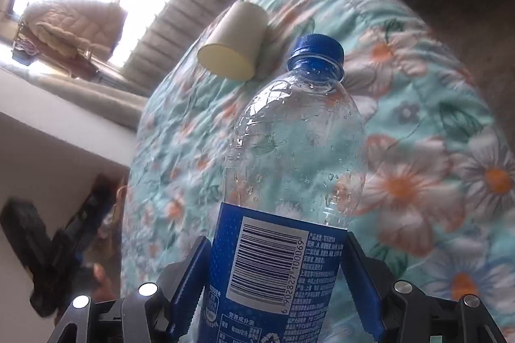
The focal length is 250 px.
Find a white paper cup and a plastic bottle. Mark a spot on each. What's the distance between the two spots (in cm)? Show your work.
White paper cup: at (229, 53), depth: about 26.4 cm
Plastic bottle: at (294, 166), depth: about 11.2 cm
Gap in the image plane: about 15.9 cm
Depth gap = 26.4 - 11.2 = 15.2 cm
Straight-line distance = sqrt(gap in the image plane^2 + depth gap^2) = sqrt(15.9^2 + 15.2^2) = 22.0 cm
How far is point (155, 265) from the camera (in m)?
0.341
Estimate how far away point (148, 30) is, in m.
1.843
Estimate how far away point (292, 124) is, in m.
0.118
